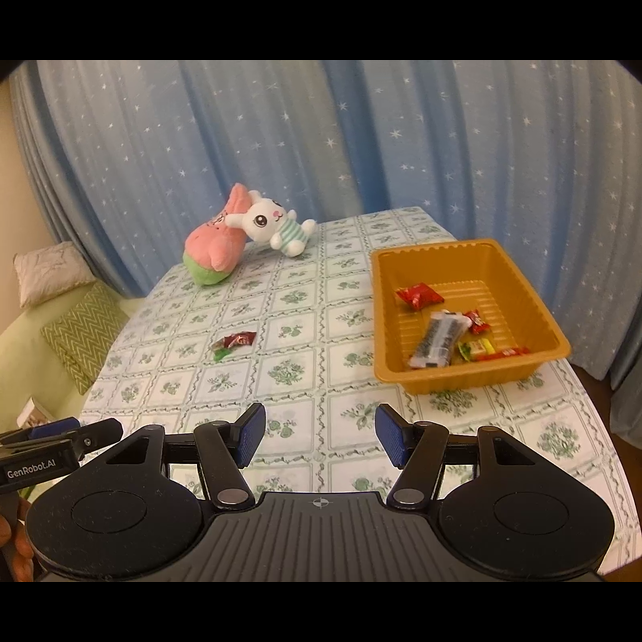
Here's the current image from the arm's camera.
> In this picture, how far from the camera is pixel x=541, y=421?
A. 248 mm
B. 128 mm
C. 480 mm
A.
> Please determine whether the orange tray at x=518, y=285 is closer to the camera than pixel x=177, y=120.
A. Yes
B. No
A.
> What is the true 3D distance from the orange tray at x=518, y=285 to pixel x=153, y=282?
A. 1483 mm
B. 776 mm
A.
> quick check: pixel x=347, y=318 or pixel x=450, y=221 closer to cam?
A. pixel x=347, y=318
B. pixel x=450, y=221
A.
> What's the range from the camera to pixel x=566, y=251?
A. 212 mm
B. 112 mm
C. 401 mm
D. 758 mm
D.
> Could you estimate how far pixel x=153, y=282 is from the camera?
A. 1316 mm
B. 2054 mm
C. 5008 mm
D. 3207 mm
A.
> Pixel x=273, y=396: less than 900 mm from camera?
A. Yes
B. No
A.
